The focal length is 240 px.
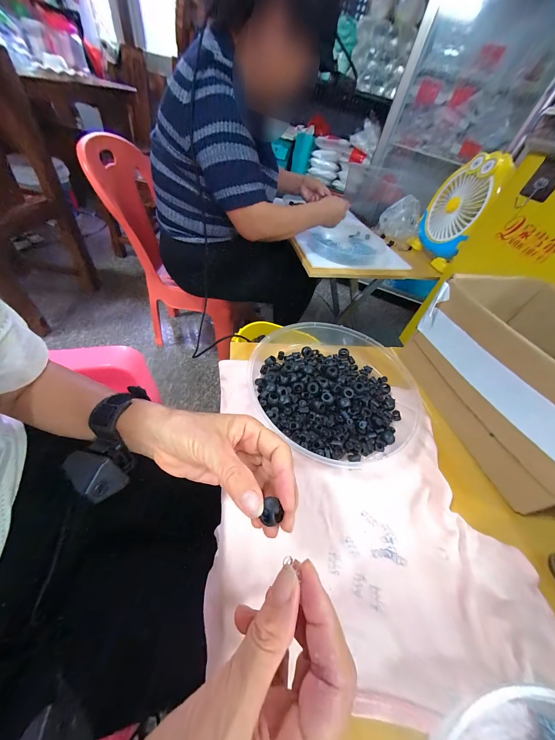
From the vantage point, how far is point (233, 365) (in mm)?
367

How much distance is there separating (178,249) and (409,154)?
4.402ft

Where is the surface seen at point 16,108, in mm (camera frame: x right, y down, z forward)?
(-820, -818, 755)

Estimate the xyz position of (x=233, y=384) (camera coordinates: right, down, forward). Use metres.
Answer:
(-0.064, 0.021, 0.352)

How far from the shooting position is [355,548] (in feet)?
0.764

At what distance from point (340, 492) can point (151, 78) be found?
239.4 centimetres

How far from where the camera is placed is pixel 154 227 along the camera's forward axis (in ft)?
3.026

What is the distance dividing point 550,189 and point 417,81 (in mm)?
1134

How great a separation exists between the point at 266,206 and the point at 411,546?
0.634 metres

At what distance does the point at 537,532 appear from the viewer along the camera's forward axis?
10.77 inches

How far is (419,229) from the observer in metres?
0.781

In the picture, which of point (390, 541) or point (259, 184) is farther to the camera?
point (259, 184)

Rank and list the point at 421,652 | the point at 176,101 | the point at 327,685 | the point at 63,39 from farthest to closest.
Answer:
the point at 63,39
the point at 176,101
the point at 421,652
the point at 327,685

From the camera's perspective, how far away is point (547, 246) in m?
0.463

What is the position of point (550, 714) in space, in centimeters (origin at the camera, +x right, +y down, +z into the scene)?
(19.6, 24.8, 17.4)

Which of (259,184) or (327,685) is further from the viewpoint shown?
(259,184)

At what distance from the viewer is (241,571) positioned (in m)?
0.214

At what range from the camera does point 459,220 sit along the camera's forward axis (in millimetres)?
698

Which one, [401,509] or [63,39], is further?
[63,39]

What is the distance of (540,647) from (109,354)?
580 mm

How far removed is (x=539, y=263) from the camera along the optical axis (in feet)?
1.561

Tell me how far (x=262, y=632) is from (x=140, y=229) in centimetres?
112.3

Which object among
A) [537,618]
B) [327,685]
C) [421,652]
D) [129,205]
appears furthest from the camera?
[129,205]
